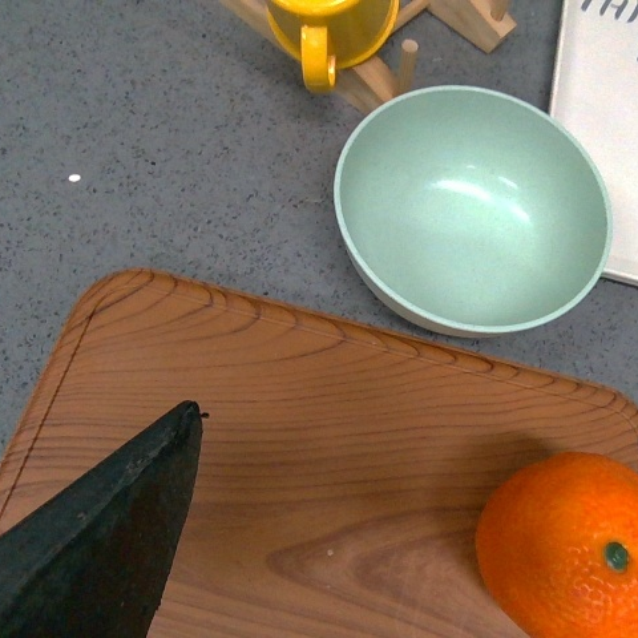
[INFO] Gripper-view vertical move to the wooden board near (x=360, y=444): down
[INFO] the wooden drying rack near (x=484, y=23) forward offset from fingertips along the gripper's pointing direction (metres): 0.325
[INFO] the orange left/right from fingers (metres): right by 0.059
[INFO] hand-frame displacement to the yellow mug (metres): left by 0.028, up by 0.062, forward by 0.219
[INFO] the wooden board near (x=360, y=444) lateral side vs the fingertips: left
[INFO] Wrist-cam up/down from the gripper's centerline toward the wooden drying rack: up
